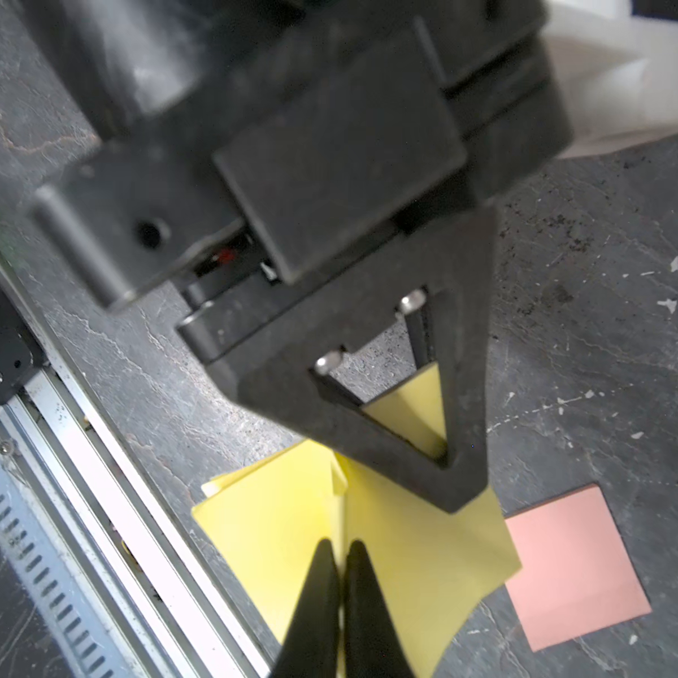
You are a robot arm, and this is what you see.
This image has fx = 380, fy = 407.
Do I correct left or right to get aligned with the thin pink page located at (575, 589)? Answer: right
How far must I push the gripper forward so the fingertips line up with the thin pink page located at (575, 589), in millimetres? Digits only. Answer: 90
Report the thin pink page located at (575, 589)'s offset above or below the gripper's aim line in the gripper's own frame. (Unit: millimetres) Digits only. Count down as positive. Answer: +154
